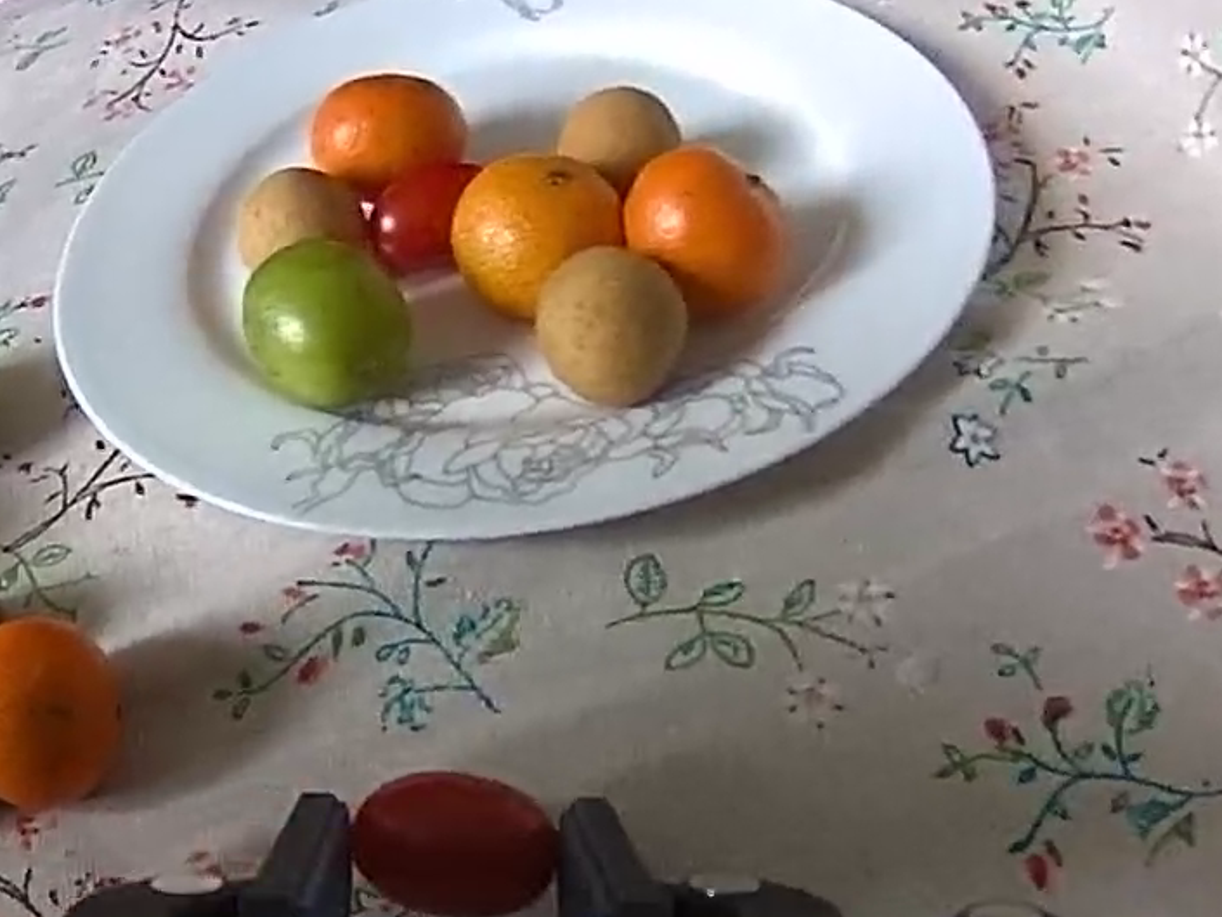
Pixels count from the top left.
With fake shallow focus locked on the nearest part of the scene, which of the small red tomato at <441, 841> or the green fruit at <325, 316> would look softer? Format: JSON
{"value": "the green fruit"}
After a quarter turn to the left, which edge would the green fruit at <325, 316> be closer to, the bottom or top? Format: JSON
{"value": "bottom"}
